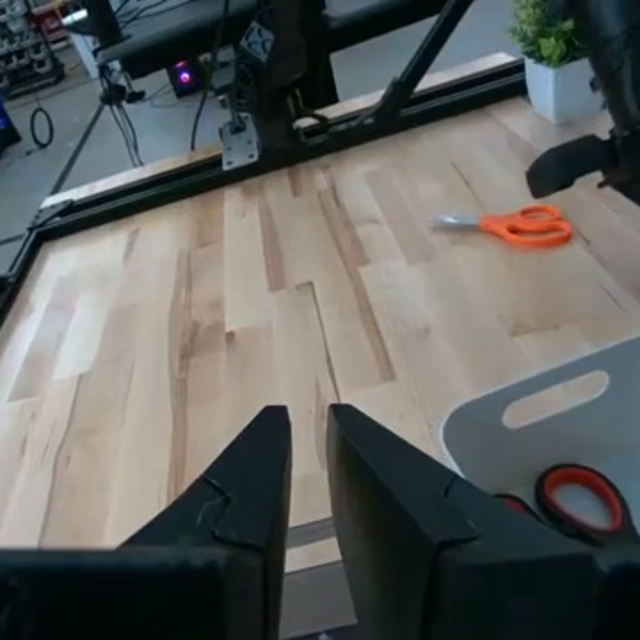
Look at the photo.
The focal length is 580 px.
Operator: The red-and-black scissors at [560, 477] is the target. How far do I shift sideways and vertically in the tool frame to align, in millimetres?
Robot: It's 152 mm to the right and 125 mm down.
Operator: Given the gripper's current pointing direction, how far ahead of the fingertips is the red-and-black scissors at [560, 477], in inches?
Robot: Roughly 6.5 in ahead of the tips.
